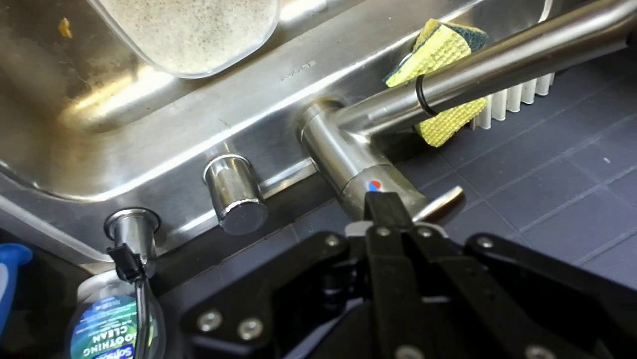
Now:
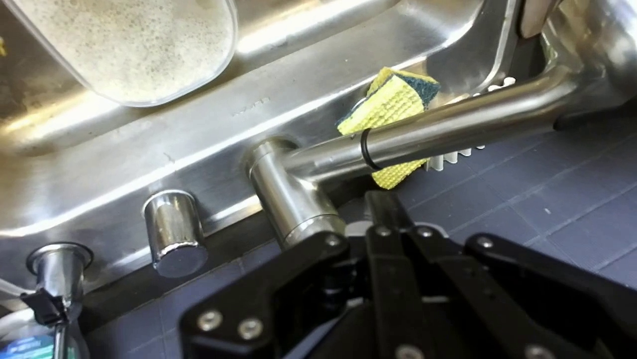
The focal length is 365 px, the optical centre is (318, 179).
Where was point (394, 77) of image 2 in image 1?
[442, 26]
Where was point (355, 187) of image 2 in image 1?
[401, 151]
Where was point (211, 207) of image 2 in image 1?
[266, 171]
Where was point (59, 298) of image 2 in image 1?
[138, 255]
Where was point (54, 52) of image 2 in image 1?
[116, 28]
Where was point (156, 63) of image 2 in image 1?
[207, 33]
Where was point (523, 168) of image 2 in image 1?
[577, 119]
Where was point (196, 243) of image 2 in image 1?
[257, 200]
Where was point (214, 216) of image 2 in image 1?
[267, 181]
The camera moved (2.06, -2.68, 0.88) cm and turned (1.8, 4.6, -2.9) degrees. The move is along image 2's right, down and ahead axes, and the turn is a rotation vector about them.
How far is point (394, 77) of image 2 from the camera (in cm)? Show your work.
Match in image 1: (442, 26)
Lens distortion: small
Corrected for the turn = (442, 26) rotated by (-1.8, -4.6, 2.9) degrees = (416, 48)
Shift in y = 48 − 77 = -29 px
Pixels from centre = 48 − 179 = -131 px
Depth = (focal length × move down − pixels from centre × move ahead) ÷ shift = (365 × (-2.68) − (-131) × 0.88) ÷ (-29) = (-978.2 − (-115.28)) ÷ (-29) = -862.92 ÷ (-29) = 29.8 cm
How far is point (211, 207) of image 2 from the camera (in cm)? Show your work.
Match in image 1: (266, 171)
Lens distortion: small
Corrected for the turn = (266, 171) rotated by (-1.8, -4.6, 2.9) degrees = (236, 179)
Shift in y = 179 − 207 = -28 px
Pixels from centre = 179 − 179 = 0 px
Depth = (focal length × move down − pixels from centre × move ahead) ÷ shift = (365 × (-2.68) − 0 × 0.88) ÷ (-28) = (-978.2 − 0) ÷ (-28) = -978.2 ÷ (-28) = 34.9 cm
